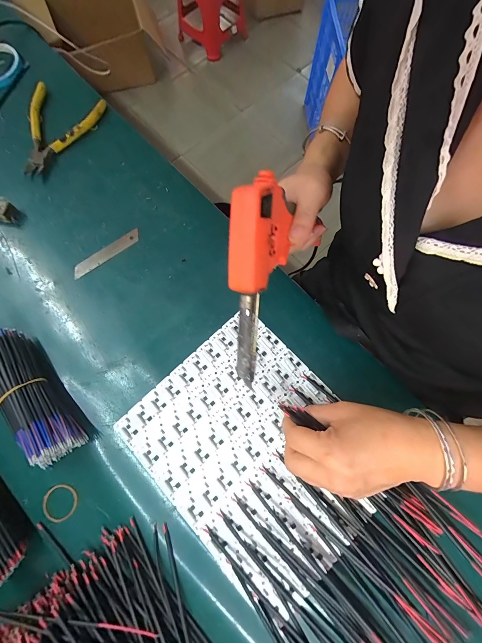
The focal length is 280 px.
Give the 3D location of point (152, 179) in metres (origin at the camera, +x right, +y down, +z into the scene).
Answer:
(-0.119, -0.192, 0.375)

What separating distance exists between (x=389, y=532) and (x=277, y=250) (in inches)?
11.50

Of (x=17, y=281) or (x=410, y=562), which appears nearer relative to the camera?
(x=410, y=562)

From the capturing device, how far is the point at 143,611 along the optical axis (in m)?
0.25

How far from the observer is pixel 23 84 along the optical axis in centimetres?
41.6

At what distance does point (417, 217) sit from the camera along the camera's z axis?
17.7 centimetres

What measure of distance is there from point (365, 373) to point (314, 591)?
0.699 ft

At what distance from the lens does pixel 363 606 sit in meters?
0.26

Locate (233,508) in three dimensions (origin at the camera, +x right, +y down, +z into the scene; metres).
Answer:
(-0.008, 0.186, 0.278)

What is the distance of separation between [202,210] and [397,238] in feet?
0.82

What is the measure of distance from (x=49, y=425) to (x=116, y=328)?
0.12 m

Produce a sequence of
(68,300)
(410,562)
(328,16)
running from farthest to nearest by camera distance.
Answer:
(328,16) > (68,300) > (410,562)

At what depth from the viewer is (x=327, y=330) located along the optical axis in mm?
327

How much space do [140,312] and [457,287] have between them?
0.30 metres

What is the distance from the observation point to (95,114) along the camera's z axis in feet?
1.28

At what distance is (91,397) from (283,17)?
2323mm

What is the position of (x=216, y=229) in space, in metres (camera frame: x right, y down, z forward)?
(-0.031, -0.118, 0.355)

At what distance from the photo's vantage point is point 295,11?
1638 millimetres

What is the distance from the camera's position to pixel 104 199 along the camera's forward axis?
1.200ft

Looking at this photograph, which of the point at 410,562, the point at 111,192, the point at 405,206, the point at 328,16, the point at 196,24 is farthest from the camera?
the point at 196,24

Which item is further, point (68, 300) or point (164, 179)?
point (164, 179)

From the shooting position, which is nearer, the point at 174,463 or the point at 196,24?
the point at 174,463

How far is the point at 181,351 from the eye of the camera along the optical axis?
321mm
